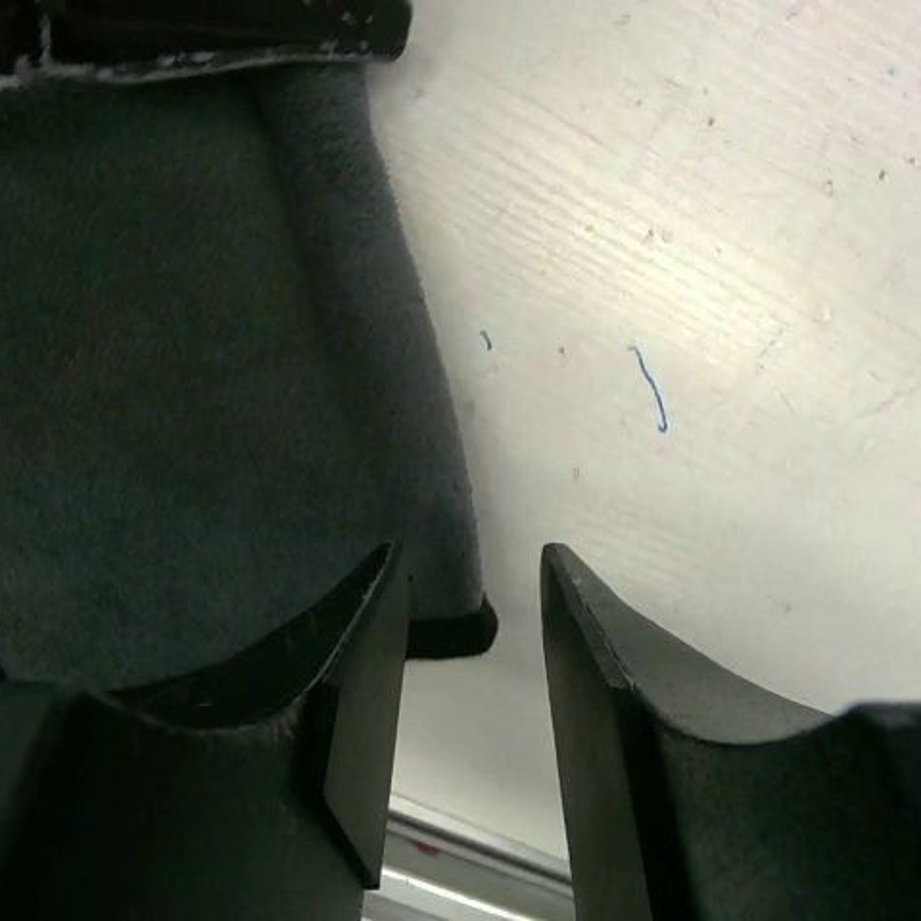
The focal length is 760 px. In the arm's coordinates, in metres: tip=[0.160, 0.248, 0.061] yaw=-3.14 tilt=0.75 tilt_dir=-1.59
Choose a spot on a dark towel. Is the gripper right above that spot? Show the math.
Dark towel: at (150, 401)
Going straight down, the gripper lands at: (471, 524)
Error right in the picture: about -0.076 m
Error up in the picture: about 0.030 m
Picture right, in the arm's axes = (cos(yaw), sin(yaw)) = (cos(-3.14), sin(-3.14)) = (-1.000, -0.002)
Picture up, in the arm's axes = (-sin(yaw), cos(yaw)) = (0.002, -1.000)
Move = error right * picture right + error up * picture up = -0.076 * (-1.000, -0.002) + 0.030 * (0.002, -1.000) = (0.076, -0.030) m
Goal = tip + move = (0.160, 0.248) + (0.076, -0.030) = (0.236, 0.218) m
Distance to move = sqrt(0.076^2 + (-0.030)^2) = 0.082 m
Lined up (within 0.02 m)? 0.082 >= 0.02, so no
